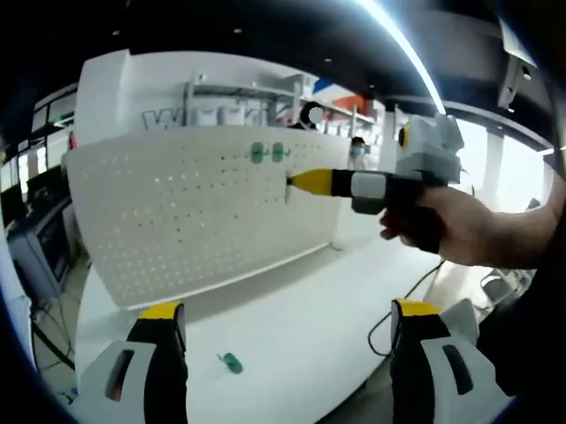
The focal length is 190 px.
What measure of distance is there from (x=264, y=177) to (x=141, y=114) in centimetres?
264.9

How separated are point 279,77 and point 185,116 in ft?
5.907

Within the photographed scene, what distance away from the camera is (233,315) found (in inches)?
14.08

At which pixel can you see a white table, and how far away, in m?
[300, 327], 0.343 m

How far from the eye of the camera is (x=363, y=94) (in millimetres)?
3694

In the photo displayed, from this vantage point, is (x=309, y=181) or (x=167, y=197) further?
(x=167, y=197)

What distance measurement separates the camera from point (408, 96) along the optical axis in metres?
3.264

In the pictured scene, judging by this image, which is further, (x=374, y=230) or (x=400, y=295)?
(x=374, y=230)

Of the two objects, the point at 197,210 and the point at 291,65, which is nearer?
the point at 197,210

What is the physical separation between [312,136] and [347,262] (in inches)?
15.32

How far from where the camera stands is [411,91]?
2943mm

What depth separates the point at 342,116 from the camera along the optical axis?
3.442m

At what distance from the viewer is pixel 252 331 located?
0.325 m

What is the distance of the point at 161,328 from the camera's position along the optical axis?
6.3 cm

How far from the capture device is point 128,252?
26.8 cm

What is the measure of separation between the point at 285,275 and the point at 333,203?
0.904 ft

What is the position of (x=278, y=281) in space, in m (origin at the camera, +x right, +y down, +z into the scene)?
(-0.020, 0.172, 0.474)

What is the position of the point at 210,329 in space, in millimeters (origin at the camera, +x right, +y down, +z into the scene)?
(-154, 234, 313)
